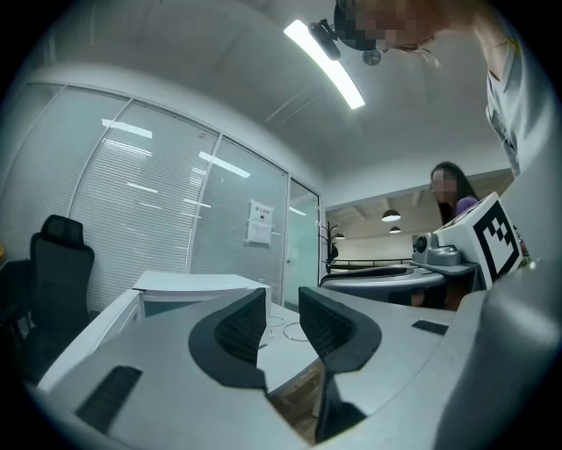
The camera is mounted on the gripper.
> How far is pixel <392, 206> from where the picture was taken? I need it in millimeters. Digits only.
3340
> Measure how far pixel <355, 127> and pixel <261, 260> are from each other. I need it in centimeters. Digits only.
282.7
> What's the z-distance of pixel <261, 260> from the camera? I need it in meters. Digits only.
1.393
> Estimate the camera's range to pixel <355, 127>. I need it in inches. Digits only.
79.4
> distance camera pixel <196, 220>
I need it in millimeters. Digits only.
992
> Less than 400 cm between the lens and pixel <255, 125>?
yes
